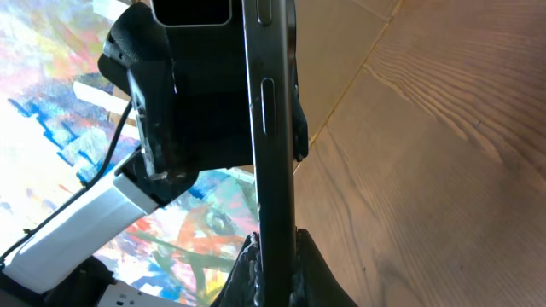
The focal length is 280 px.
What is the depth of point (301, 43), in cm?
74.8
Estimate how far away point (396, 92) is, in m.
0.562
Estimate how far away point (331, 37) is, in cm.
73.8
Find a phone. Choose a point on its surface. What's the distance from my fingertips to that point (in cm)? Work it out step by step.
Where the fingertips would meet: pixel (269, 253), depth ≈ 9.5 cm
Phone: pixel (203, 16), depth ≈ 15.5 cm
Ahead = object depth - fingertip depth = 15.5 - 9.5 = 6.0 cm
Right of the fingertips ≈ -3.7 cm
Down from the fingertips ≈ -11.1 cm
Straight-line distance = √(ahead² + right² + down²) = √(6.0² + (-3.7)² + (-11.1)²) = 13.1 cm
